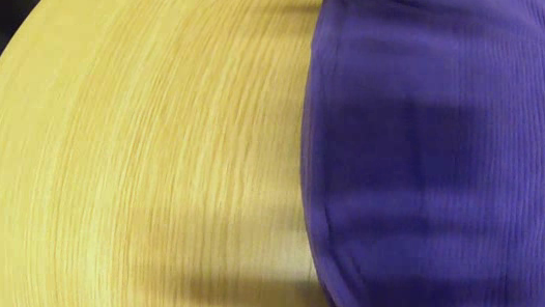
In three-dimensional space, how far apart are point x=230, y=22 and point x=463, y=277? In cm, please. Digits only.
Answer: 19.5
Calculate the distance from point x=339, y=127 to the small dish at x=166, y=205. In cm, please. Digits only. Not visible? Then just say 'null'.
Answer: null
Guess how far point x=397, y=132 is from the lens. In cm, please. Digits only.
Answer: 14.1
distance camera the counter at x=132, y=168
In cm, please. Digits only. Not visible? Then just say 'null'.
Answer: 16.9
